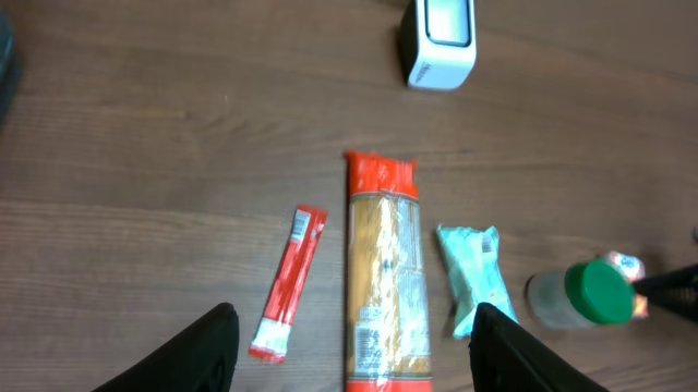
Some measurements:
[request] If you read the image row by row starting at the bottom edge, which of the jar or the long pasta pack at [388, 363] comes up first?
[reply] the long pasta pack
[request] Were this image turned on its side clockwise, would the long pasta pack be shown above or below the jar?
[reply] above
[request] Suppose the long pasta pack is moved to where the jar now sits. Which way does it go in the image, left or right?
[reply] right
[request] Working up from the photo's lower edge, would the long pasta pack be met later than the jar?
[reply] no
